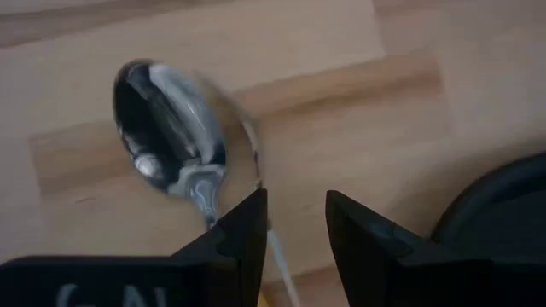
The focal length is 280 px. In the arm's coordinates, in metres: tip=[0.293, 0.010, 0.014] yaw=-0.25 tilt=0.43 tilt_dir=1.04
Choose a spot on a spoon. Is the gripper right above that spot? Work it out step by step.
Spoon: at (171, 149)
Where the gripper would land: (290, 199)
Gap right in the picture ~ -0.053 m
Gap up in the picture ~ 0.023 m
Picture right, in the arm's axes = (cos(yaw), sin(yaw)) = (cos(-0.25), sin(-0.25)) = (0.969, -0.247)
Picture up, in the arm's axes = (-sin(yaw), cos(yaw)) = (0.247, 0.969)
Move = gap right * picture right + gap up * picture up = -0.053 * (0.969, -0.247) + 0.023 * (0.247, 0.969) = (-0.046, 0.035) m
New position = tip + move = (0.293, 0.010) + (-0.046, 0.035) = (0.247, 0.045) m
Distance to move = sqrt((-0.046)**2 + 0.035**2) = 0.058 m
Lined up (within 0.02 m)? 0.058 >= 0.02, so no
